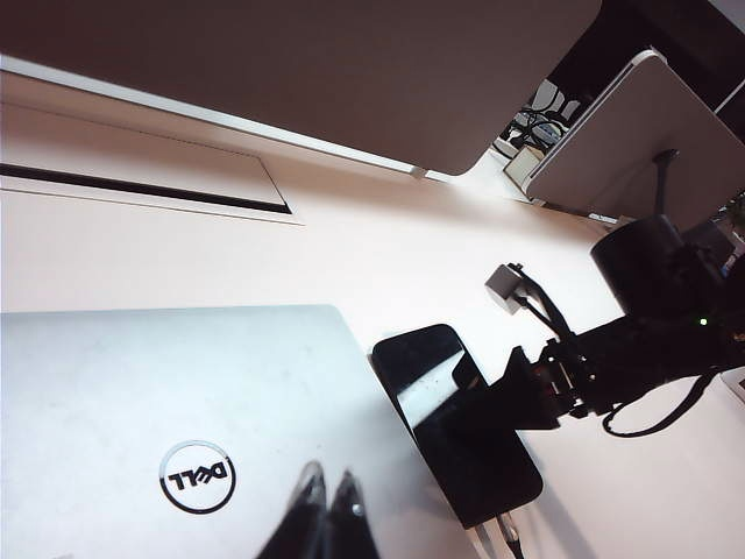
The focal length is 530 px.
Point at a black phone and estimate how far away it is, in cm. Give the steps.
Pixel: (482, 466)
Edge pixels: (406, 333), (507, 510)
Apparent size = √((507 - 406)² + (510 - 333)²) = 204 px
Actual size ≈ 16.9 cm
Depth = focal length × actual size / apparent size = 530 × 16.9 / 204 = 43.9 cm
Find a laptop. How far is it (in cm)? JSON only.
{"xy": [164, 430], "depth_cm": 28.3}
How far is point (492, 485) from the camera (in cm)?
40.7
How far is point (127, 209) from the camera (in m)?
0.417
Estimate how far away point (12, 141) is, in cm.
39.8
